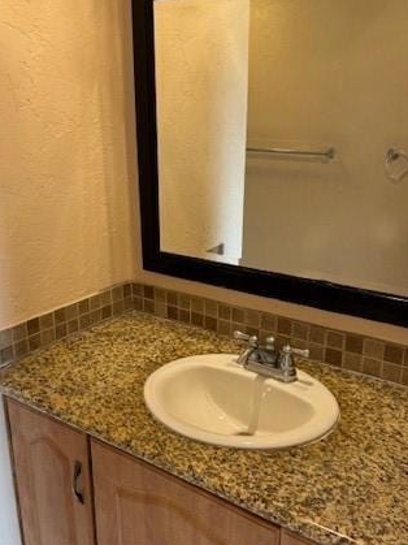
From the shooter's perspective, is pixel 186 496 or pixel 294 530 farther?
pixel 186 496

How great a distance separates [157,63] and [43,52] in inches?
12.0

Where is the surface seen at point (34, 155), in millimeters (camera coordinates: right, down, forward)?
(-429, -294, 1417)

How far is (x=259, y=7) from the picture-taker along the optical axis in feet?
4.44

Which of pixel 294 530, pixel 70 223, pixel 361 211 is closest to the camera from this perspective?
pixel 294 530

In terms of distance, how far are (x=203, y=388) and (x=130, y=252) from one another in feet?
1.75

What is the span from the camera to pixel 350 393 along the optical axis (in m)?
1.32

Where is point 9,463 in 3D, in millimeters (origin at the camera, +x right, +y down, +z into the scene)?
(-533, 524, 1482)

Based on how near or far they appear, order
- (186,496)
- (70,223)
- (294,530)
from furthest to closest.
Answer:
(70,223) > (186,496) > (294,530)

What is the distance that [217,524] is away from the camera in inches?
41.6

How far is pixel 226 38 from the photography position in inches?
56.3

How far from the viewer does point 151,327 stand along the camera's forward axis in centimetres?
169

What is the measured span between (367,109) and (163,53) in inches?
22.8

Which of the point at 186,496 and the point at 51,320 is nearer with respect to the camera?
the point at 186,496

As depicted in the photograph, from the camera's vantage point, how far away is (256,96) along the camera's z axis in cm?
142

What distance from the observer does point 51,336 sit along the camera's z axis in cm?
153

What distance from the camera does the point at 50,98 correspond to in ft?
4.70

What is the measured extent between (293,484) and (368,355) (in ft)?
1.59

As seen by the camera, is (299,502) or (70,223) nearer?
(299,502)

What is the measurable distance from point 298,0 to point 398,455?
99cm

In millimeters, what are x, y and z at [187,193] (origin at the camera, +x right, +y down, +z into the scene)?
(-47, -223, 1609)

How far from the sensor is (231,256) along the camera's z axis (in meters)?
1.54

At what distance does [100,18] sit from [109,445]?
1107mm
